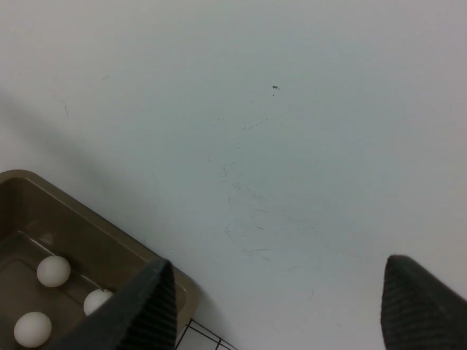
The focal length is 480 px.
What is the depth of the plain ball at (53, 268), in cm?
60.4
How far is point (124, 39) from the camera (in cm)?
43.9
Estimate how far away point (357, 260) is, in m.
0.47
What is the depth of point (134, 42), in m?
0.43
